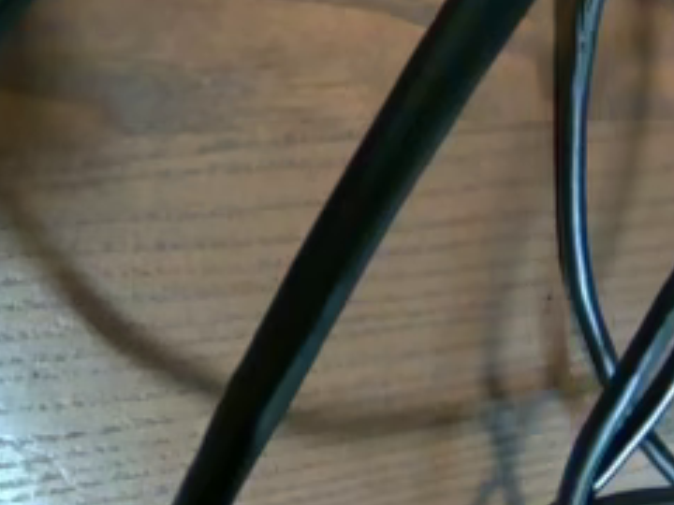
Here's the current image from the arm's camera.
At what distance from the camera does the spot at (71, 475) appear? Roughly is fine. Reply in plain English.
Seen from the camera, the spot at (71, 475) lies at a depth of 5 inches.
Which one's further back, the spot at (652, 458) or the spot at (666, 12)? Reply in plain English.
In this photo, of the spot at (652, 458) and the spot at (666, 12), the more distant one is the spot at (652, 458).
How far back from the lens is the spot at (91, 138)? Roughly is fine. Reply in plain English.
The spot at (91, 138) is at a depth of 5 inches.
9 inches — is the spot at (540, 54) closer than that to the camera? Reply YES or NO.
YES
